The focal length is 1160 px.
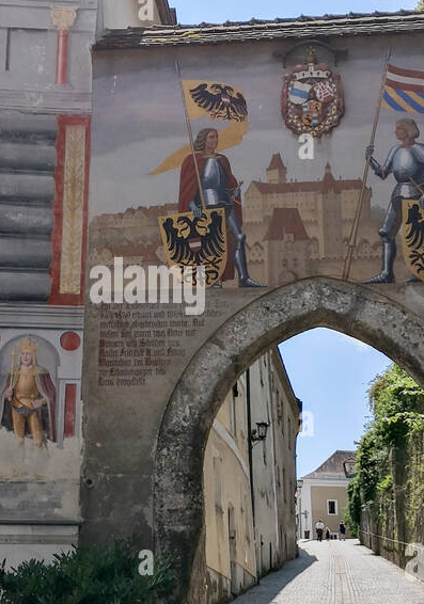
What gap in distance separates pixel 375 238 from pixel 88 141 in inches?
157

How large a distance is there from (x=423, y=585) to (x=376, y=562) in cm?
1129

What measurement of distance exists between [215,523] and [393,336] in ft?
34.1

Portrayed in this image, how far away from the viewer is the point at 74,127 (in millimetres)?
15450

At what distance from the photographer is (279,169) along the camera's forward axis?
1513 cm

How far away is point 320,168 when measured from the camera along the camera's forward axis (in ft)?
49.5

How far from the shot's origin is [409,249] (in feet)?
47.9

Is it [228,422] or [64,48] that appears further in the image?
[228,422]

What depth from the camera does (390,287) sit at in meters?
14.5

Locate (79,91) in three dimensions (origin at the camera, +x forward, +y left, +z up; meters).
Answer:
(15.62, 1.79, 2.84)

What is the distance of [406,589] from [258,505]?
847 cm

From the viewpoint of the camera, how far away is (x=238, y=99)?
609 inches

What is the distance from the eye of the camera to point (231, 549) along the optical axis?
87.9ft

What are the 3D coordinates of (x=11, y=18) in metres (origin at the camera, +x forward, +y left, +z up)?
(15.80, 2.74, 3.86)

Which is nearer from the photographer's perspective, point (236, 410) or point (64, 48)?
point (64, 48)

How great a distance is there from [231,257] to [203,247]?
0.39m

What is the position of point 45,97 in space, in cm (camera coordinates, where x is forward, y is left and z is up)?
(1552, 224, 274)

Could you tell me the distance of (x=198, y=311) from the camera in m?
14.7

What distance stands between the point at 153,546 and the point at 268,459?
26.7m

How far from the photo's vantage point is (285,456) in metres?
49.3

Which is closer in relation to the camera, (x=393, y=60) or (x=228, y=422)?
(x=393, y=60)
